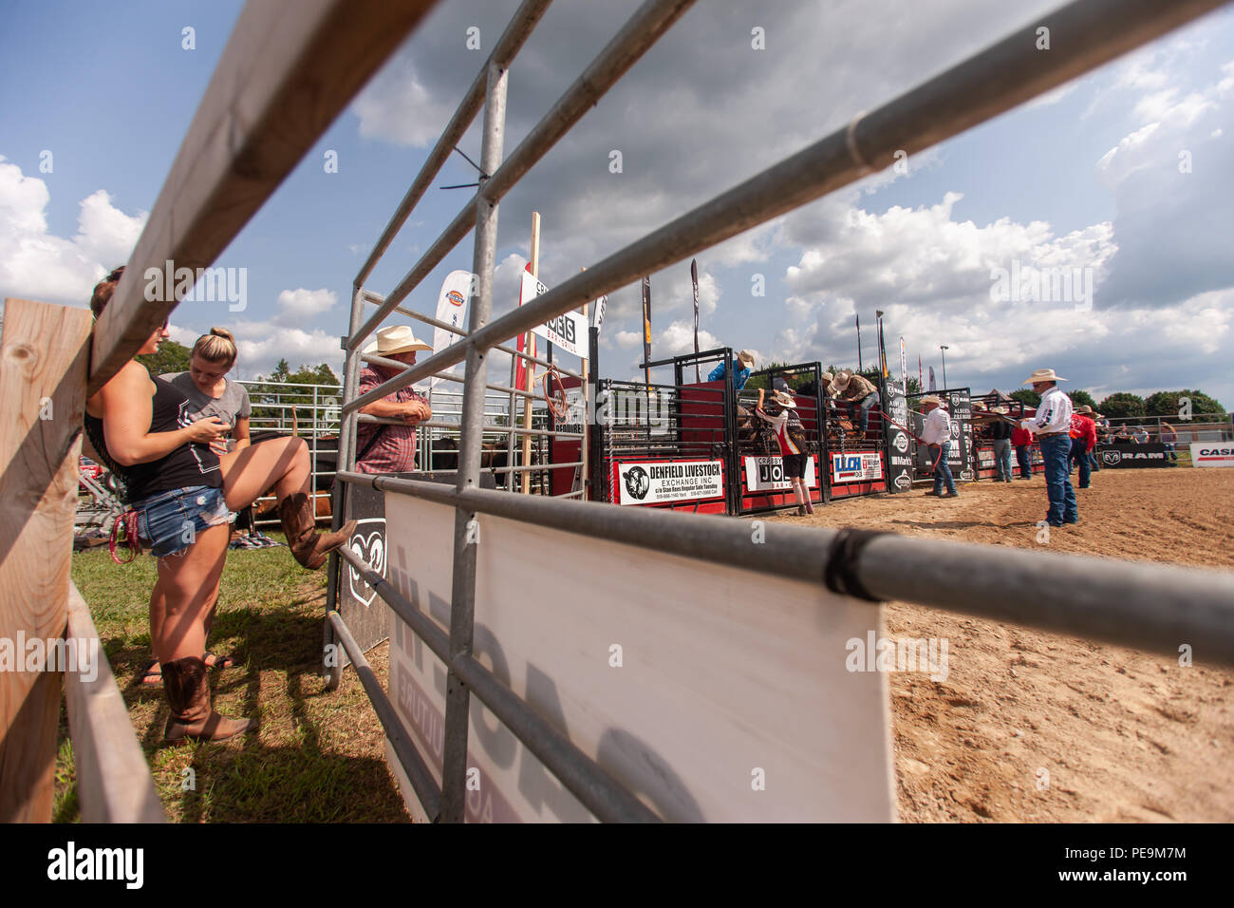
> Along the viewing direction, how far away is the woman in gray t-shirt seen at <204, 406>?
about 2.53 m
> please estimate depth for the woman in black tank top seen at <193, 513>
about 2.33 m
> What's the camera's distance to point <1000, 597>?
about 0.69 m
> Measure the straight-line distance from point <843, 678> to the woman in black tank top seen at <193, 513>.
about 2.40 m
> Find which of point <834, 657> and point <150, 517> lies farther from the camera.
point <150, 517>
> i need the depth for point <843, 678>
about 0.83 m
> Not the pixel distance, the real one: how far is point <1000, 597> from the woman in gray t-shirt seen at <204, 406>?
about 2.80 m
